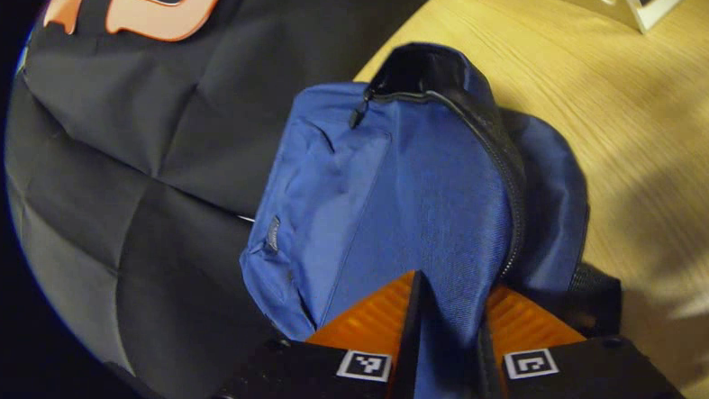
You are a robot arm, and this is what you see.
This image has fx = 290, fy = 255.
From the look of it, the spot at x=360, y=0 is 44cm from the camera.
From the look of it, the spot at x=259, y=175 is 74cm from the camera.
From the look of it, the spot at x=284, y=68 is 57cm from the camera.
